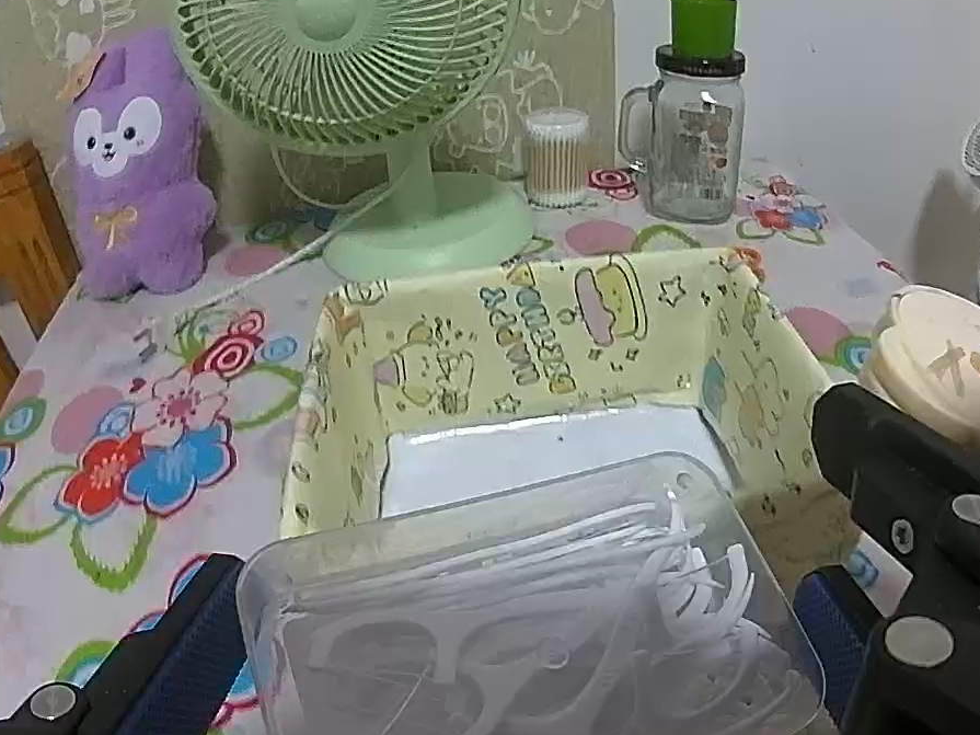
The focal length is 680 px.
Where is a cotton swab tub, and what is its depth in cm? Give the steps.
Location: (556, 156)
Edge pixels: (556, 108), (556, 207)
Apparent span = 207 - 108 = 99 px
Physical span: about 8.8 cm
Distance from the camera = focal length * physical span / apparent span = 680 * 8.8 / 99 = 60.4 cm
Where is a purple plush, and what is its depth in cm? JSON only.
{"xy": [133, 177], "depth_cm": 46.2}
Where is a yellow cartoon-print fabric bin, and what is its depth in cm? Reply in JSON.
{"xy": [549, 364], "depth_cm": 33.8}
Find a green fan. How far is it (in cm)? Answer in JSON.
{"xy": [352, 24], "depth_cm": 33.2}
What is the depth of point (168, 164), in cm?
47.5
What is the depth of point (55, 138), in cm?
50.6
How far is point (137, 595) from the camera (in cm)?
28.6
